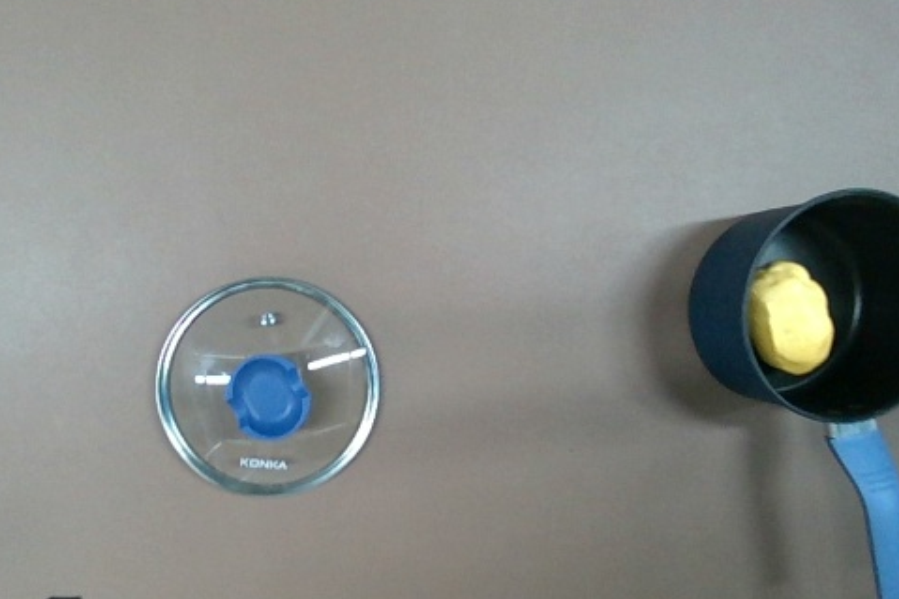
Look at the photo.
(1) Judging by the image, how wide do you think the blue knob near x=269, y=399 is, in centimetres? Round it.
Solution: Side to side, the width of the blue knob near x=269, y=399 is about 5 cm.
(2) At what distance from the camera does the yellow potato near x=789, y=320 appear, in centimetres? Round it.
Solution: The range from the camera to the yellow potato near x=789, y=320 is 54 cm.
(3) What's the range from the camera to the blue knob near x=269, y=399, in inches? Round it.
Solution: The camera sees the blue knob near x=269, y=399 at a depth of 20 in.
